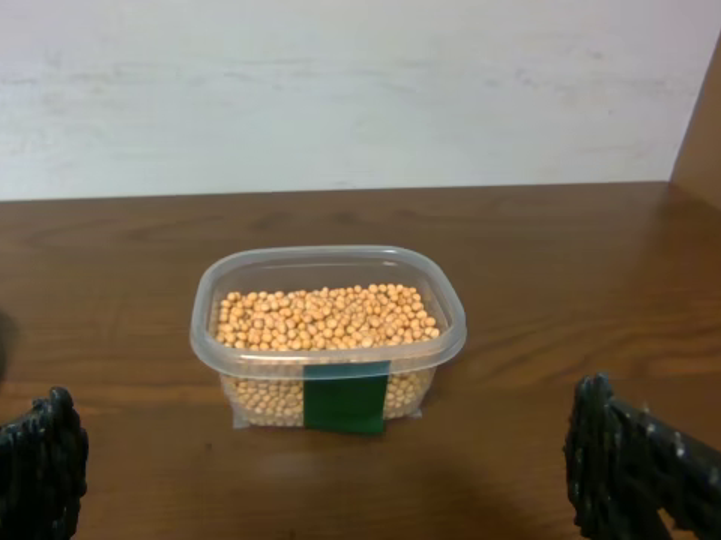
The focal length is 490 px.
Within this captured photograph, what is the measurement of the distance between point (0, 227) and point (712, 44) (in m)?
0.848

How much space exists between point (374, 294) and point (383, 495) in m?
0.126

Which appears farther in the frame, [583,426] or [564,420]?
[564,420]

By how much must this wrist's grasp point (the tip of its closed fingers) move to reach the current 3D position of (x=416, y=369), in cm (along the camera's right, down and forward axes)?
(3.8, 1.9, 16.9)

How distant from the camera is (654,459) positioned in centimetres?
7.3

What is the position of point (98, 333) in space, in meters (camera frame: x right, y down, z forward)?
(-0.205, 0.050, 0.363)

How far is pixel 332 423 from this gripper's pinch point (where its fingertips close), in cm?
20.8

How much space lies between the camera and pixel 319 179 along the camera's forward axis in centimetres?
60.8

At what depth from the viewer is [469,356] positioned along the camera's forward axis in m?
0.367

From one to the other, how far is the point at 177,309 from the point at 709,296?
46.3 cm

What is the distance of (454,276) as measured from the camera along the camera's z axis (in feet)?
1.513

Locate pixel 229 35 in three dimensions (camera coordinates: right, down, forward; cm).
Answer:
(-14.0, -25.0, 50.3)

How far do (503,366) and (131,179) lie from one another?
1.525 feet

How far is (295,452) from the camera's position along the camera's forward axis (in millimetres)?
285

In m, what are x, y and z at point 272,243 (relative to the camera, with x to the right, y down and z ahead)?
(-0.091, -0.027, 0.497)

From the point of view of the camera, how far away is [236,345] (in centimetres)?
27.7

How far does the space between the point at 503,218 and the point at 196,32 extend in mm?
396

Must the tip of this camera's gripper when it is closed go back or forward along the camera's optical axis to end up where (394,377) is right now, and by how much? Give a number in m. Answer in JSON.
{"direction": "forward", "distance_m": 0.179}

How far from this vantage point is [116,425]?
0.292 metres

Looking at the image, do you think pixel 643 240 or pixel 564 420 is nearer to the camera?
pixel 564 420

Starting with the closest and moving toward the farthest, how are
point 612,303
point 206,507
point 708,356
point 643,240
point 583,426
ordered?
point 583,426
point 206,507
point 708,356
point 612,303
point 643,240

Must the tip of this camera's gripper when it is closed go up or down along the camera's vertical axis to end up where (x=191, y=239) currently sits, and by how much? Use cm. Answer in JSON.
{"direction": "up", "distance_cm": 6.7}

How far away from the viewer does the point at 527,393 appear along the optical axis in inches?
13.33

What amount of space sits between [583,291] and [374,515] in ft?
0.968

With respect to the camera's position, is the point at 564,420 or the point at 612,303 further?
the point at 612,303

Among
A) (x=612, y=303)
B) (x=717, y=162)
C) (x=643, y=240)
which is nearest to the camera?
(x=612, y=303)

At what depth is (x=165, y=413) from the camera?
0.303 metres
